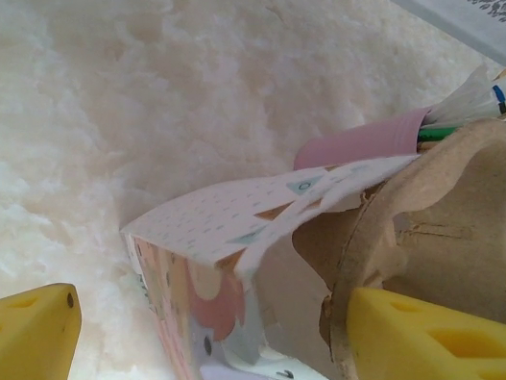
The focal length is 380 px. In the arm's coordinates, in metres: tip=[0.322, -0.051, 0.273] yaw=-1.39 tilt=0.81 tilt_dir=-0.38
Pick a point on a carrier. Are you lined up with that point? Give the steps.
Carrier: at (452, 221)
Where the gripper would land if it went straight down: (62, 262)
Gap right in the image ≈ 0.110 m
Gap up in the image ≈ 0.024 m
Image right, in the arm's axes = (cos(yaw), sin(yaw)) = (cos(-1.39), sin(-1.39)) = (0.180, -0.984)
Image up, in the arm's axes = (-sin(yaw), cos(yaw)) = (0.984, 0.180)
Move = gap right × image right + gap up × image up = 0.110 × (0.180, -0.984) + 0.024 × (0.984, 0.180) = (0.043, -0.104) m
Goal = tip + move = (0.322, -0.051) + (0.043, -0.104) = (0.365, -0.155) m
Distance to move = √(0.043² + (-0.104)²) = 0.113 m
Lined up (within 0.02 m)? 0.113 ≥ 0.02, so no
